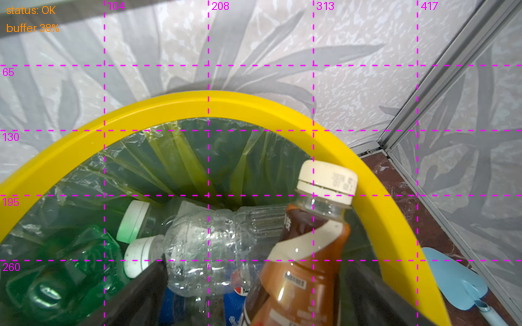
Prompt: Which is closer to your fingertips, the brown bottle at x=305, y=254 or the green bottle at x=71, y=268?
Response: The brown bottle is nearest.

